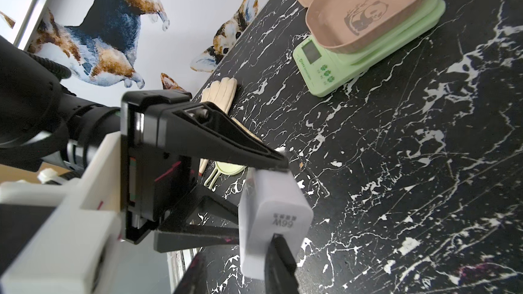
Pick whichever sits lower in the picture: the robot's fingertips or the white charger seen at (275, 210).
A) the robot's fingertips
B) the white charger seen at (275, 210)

A) the robot's fingertips

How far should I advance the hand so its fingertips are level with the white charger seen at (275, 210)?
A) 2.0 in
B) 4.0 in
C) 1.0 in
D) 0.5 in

D) 0.5 in

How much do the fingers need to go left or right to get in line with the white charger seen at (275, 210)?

Right 0.7 in

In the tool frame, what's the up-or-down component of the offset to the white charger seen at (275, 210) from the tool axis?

Up 0.7 in

